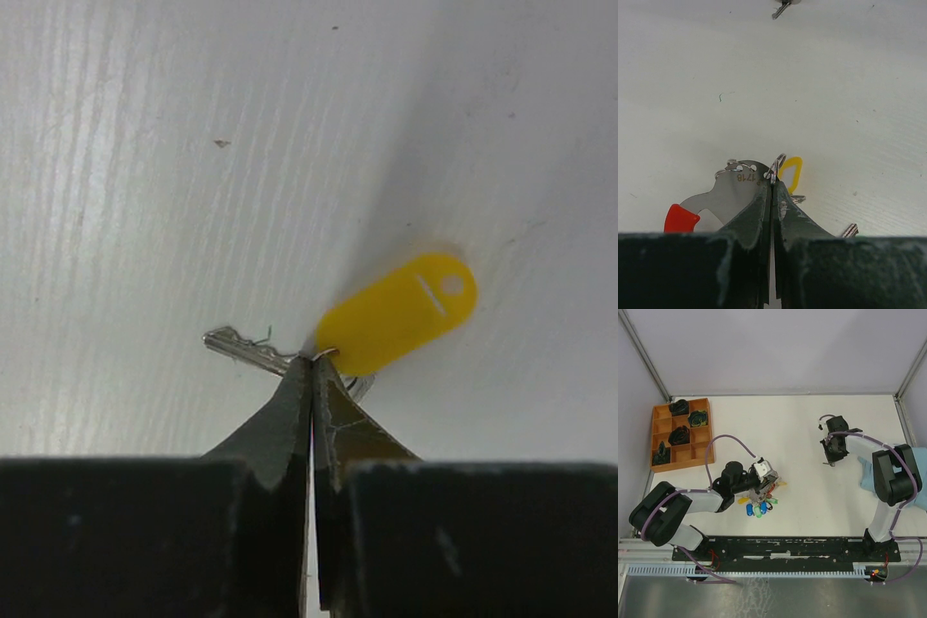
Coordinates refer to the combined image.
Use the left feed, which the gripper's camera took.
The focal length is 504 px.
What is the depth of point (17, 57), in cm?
11.2
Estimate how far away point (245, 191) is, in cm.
12.8
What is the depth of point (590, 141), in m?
0.12
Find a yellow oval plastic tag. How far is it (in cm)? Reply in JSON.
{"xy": [399, 311], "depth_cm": 14.3}
